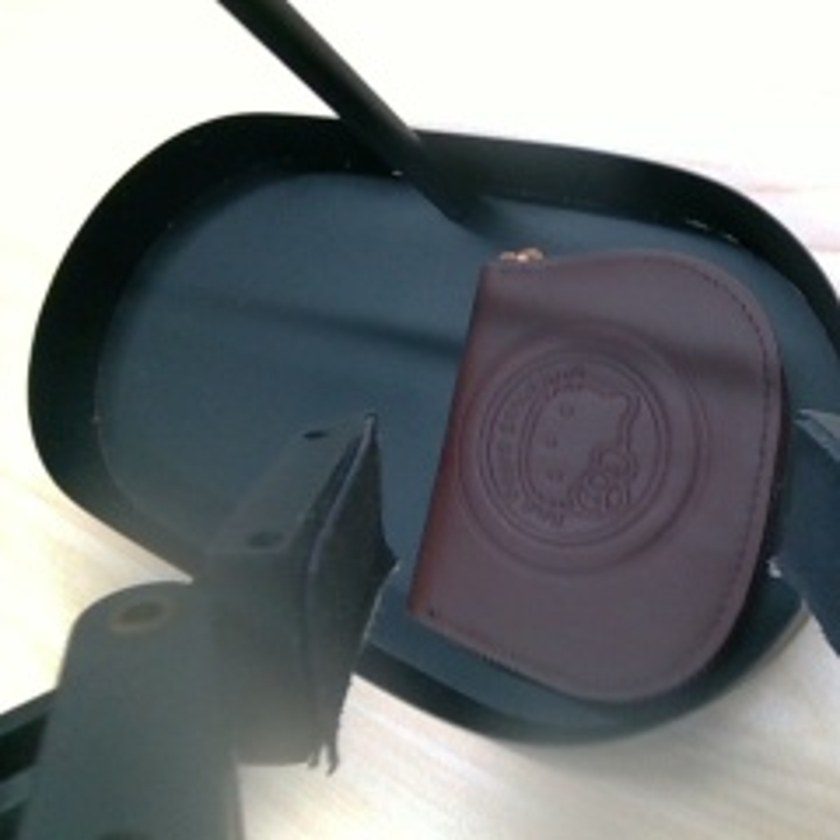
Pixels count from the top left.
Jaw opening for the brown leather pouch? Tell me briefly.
Best guess: 81 millimeters.

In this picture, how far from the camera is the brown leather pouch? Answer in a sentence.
Its depth is about 181 millimeters.

